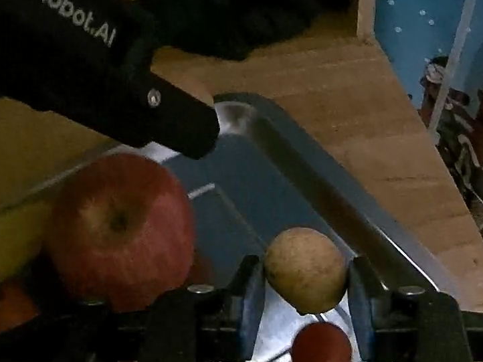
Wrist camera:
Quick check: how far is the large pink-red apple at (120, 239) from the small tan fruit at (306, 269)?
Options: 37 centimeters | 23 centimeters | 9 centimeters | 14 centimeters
9 centimeters
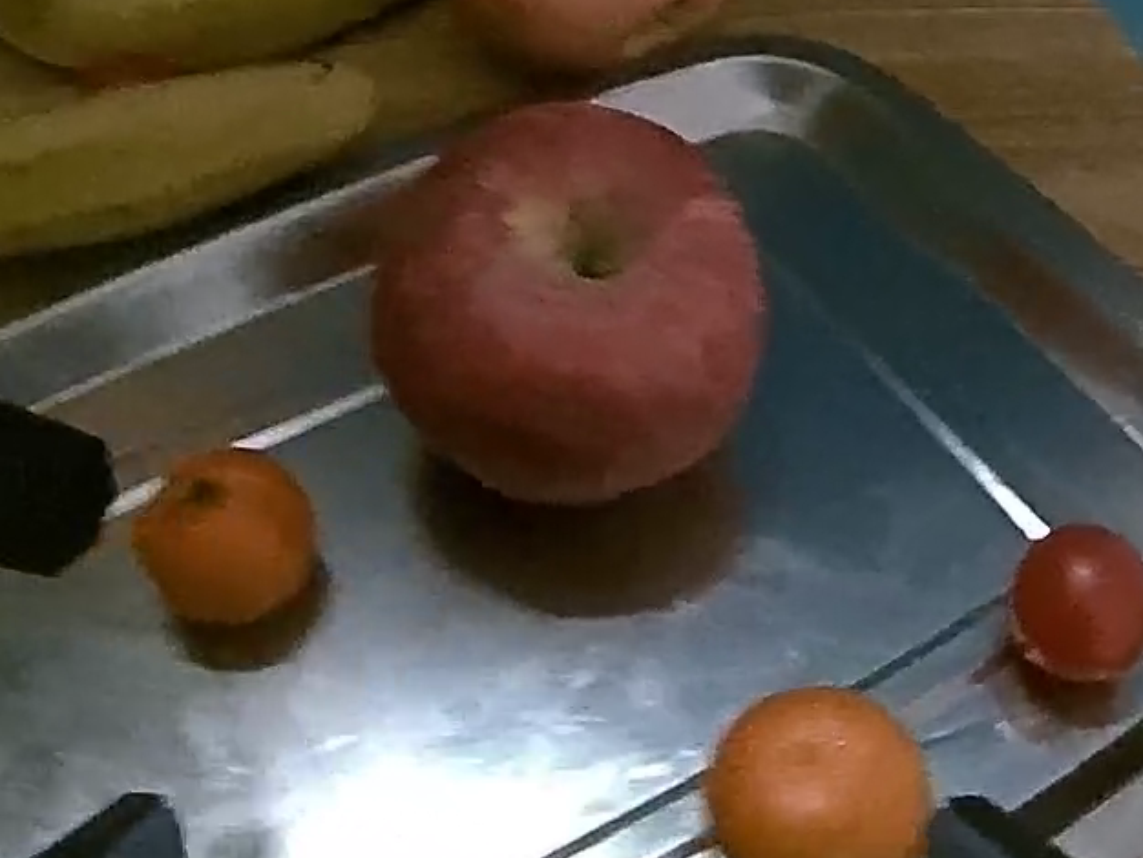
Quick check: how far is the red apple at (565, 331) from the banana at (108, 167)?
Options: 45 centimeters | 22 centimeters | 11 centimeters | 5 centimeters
11 centimeters
